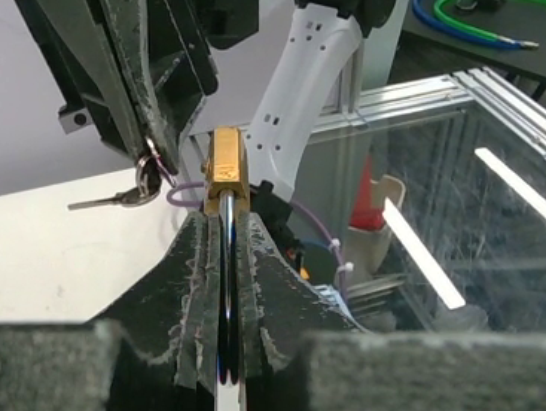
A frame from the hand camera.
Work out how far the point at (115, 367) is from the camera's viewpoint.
1.3 in

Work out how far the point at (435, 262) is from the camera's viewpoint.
27.6 in

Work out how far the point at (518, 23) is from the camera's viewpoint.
46.8 in

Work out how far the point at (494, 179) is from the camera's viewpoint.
31.9 in

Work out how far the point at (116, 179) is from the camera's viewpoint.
31.6 in

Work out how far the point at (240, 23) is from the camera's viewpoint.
15.0 in

